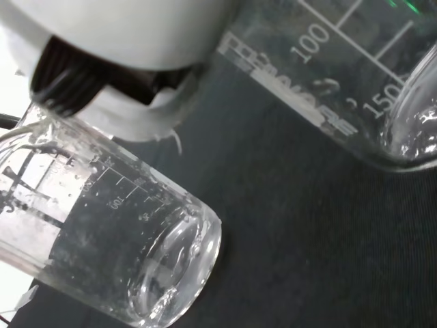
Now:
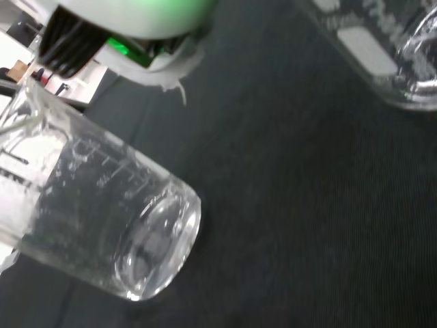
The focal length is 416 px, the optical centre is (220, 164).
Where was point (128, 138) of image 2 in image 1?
hidden
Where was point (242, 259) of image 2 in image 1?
[266, 280]
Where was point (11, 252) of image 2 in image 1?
[29, 288]
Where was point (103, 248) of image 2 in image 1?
[117, 273]
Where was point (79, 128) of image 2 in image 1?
[92, 147]
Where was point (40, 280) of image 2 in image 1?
[55, 316]
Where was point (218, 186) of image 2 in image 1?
[237, 207]
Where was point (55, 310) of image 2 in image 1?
out of view
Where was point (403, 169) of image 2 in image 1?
out of view
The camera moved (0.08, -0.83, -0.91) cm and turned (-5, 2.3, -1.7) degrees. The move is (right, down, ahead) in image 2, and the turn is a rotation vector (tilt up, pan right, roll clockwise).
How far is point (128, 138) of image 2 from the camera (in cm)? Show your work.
Same point in image 1: hidden, so can't triangulate
Estimated depth ≈ 38.2 cm
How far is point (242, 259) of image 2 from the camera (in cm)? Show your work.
Same point in image 1: (266, 280)
Lens distortion: small
With the camera's turn undone = (266, 280) rotated by (5, -2.3, 1.7) degrees = (246, 242)
Disparity in y = 242 − 259 = -17 px
Pixels from centre = 242 − 164 = 78 px
Depth = (focal length × move down − pixels from centre × move ahead) ÷ disparity = (416 × (-0.83) − 78 × (-0.91)) ÷ (-17) = (-345.28 − (-70.98)) ÷ (-17) = -274.3 ÷ (-17) = 16.1 cm
